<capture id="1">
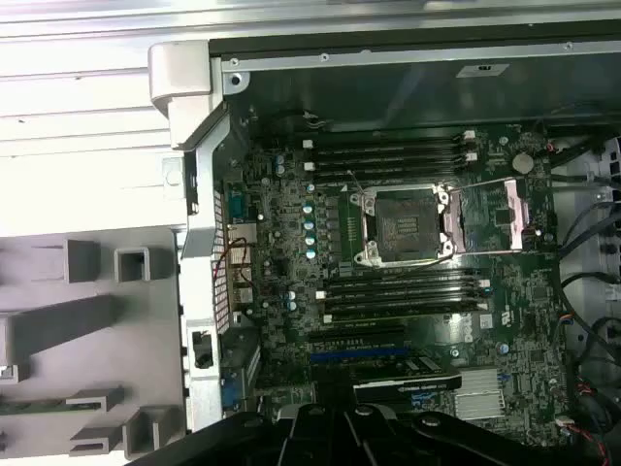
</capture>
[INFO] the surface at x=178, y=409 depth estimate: 0.36m
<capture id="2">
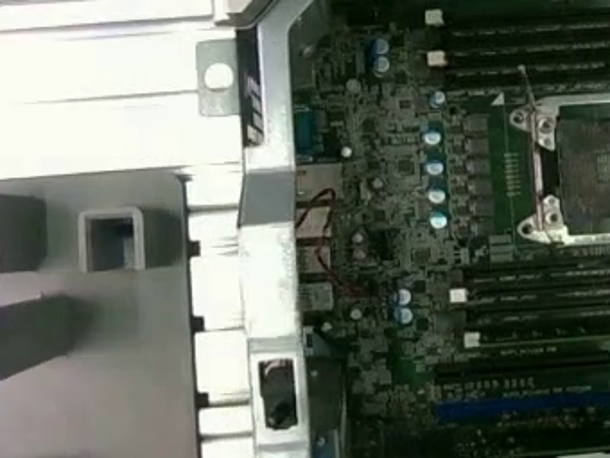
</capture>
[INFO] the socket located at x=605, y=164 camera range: 0.34m
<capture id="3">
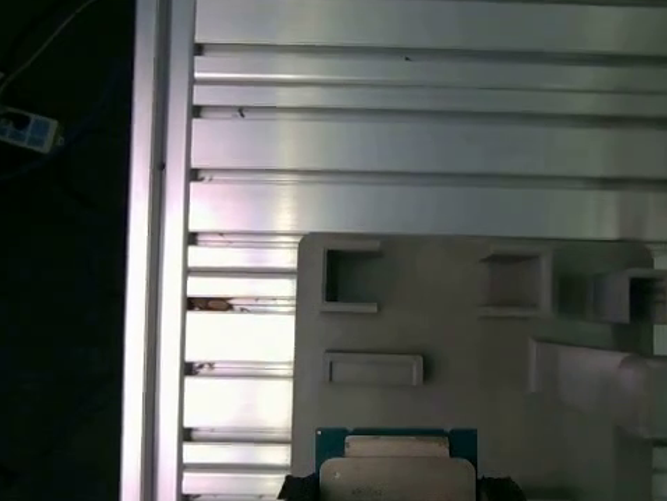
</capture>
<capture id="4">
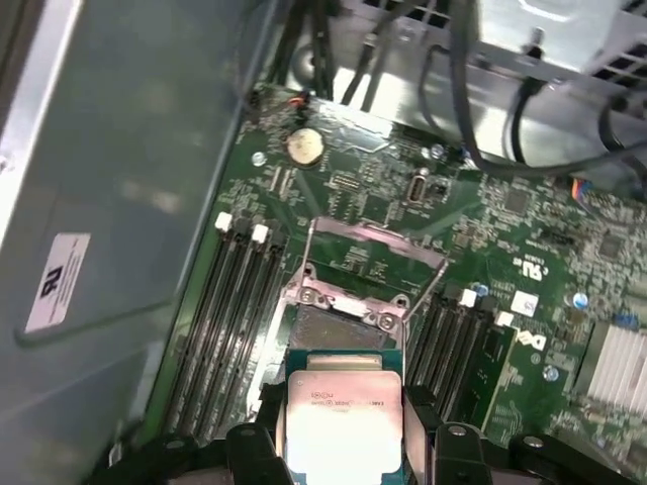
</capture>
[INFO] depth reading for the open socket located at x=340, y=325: 0.22m
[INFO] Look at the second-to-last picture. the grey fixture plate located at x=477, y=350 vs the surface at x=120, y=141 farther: The surface at x=120, y=141
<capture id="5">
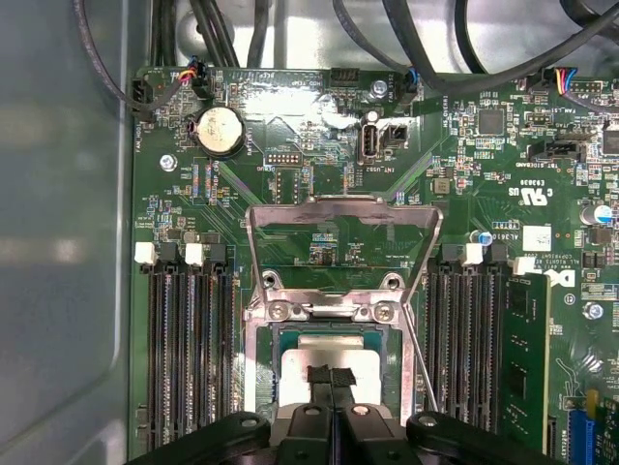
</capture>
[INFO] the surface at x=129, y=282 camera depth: 0.17m
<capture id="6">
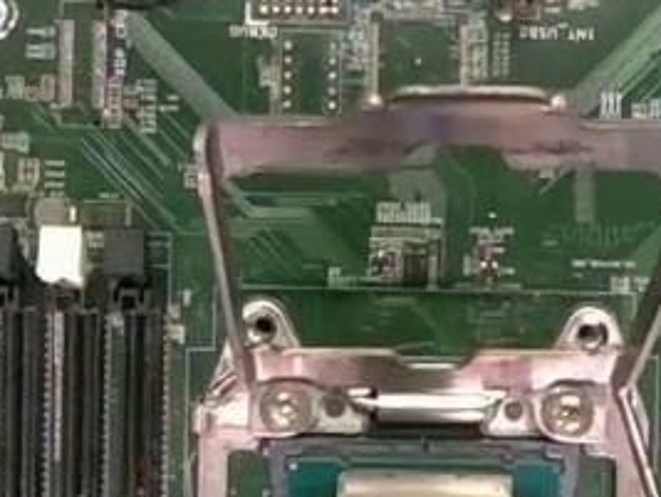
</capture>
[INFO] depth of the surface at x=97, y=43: 0.17m
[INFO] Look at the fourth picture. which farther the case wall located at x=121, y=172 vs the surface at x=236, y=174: The surface at x=236, y=174
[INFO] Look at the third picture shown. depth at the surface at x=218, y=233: 0.35m
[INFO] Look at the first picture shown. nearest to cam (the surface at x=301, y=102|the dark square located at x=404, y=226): The surface at x=301, y=102
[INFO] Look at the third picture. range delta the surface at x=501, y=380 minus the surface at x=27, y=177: -0.87m
